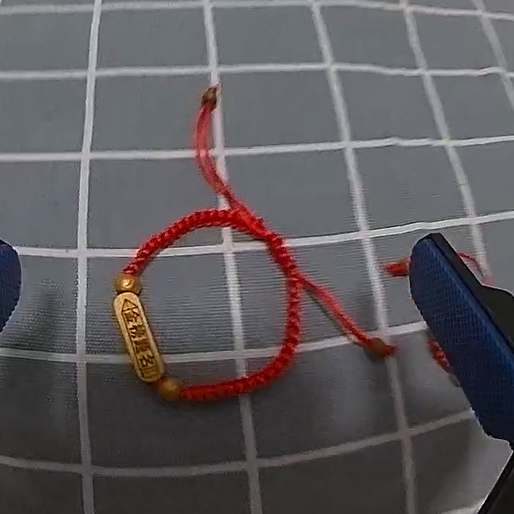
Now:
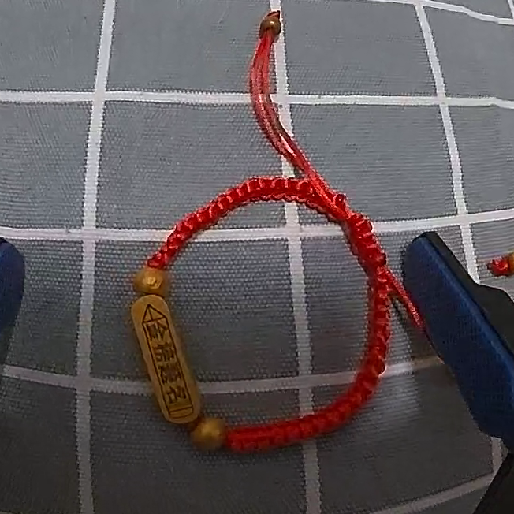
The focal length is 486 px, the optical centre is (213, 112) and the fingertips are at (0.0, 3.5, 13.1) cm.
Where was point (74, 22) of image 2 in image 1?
[64, 100]
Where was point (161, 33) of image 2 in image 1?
[129, 106]
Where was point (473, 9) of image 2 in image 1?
[382, 66]
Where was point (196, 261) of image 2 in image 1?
[158, 270]
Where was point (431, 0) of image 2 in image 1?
[343, 63]
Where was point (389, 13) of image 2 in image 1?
[305, 79]
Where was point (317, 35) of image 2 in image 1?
[247, 101]
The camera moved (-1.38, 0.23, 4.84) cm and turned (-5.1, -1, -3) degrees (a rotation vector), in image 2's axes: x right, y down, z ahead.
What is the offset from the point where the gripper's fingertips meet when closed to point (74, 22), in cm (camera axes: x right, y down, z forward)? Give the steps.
In image 1: (64, 100)
Lens distortion: too large to triangulate
Depth ≈ 13.8 cm
Right of the camera ≈ -4.1 cm
Down from the camera ≈ -2.7 cm
From the fingertips = (right, down, depth) - fingertips = (-4.1, -2.7, 13.8) - (0.0, 3.5, 13.1) = (-4.1, -6.2, 0.7) cm
If I closed now, would that point be between the fingertips? no
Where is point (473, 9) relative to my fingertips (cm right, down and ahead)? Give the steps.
In image 1: (382, 66)
Lens distortion: too large to triangulate
Depth ≈ 15.5 cm
Right of the camera ≈ 9.4 cm
Down from the camera ≈ -3.7 cm
From the fingertips = (right, down, depth) - fingertips = (9.4, -3.7, 15.5) - (0.0, 3.5, 13.1) = (9.4, -7.2, 2.4) cm
If I closed now, would that point be between the fingertips? no
